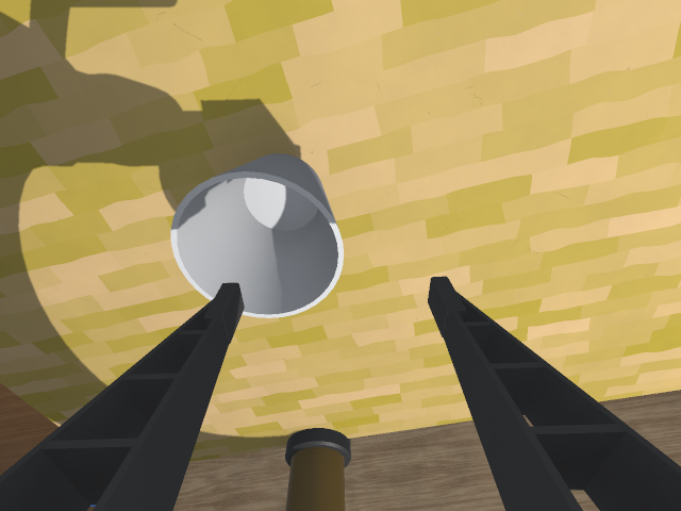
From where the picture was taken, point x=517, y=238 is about 10.4 inches away.
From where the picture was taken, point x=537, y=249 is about 10.7 inches away.
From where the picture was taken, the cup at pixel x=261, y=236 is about 9.4 inches away.
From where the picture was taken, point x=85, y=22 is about 7.2 inches away.
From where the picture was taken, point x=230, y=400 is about 15.0 inches away.
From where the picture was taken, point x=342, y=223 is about 10.0 inches away.
